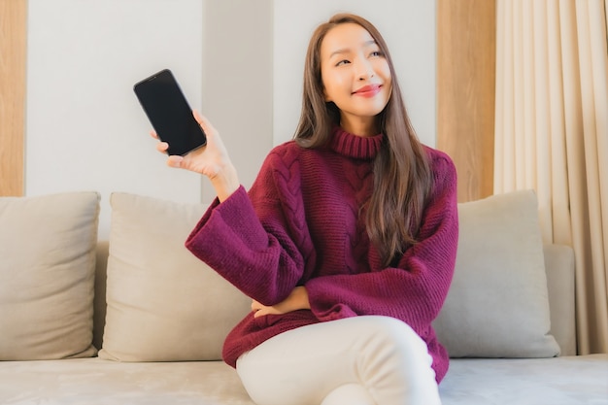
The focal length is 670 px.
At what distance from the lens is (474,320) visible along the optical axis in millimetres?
1800

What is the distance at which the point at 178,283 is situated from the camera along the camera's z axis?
69.8 inches

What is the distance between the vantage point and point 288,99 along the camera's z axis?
235 cm

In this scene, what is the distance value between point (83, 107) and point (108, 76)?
13cm

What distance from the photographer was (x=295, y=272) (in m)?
1.40

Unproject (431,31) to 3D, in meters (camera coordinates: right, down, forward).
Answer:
(0.47, -0.63, 2.46)

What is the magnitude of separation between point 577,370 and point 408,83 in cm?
122

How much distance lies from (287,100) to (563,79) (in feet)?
2.98

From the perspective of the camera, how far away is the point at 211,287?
1.78 meters

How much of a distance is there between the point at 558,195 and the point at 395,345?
1.21m

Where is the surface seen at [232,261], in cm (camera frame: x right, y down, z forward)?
(-14, 11, 129)

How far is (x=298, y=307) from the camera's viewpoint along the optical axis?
4.63 feet

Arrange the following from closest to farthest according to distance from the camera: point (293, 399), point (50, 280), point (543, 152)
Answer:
point (293, 399)
point (50, 280)
point (543, 152)

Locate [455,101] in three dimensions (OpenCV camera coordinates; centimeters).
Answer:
(56, -37, 247)

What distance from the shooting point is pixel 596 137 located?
1.96m

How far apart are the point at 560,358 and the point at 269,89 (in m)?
1.27

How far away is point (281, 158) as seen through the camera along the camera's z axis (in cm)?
156

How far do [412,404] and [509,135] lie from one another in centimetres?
152

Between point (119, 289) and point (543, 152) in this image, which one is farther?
point (543, 152)

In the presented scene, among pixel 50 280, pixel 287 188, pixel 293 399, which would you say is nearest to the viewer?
pixel 293 399

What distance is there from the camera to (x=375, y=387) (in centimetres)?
110

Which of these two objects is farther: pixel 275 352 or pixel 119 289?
pixel 119 289

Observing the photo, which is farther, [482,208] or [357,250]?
[482,208]
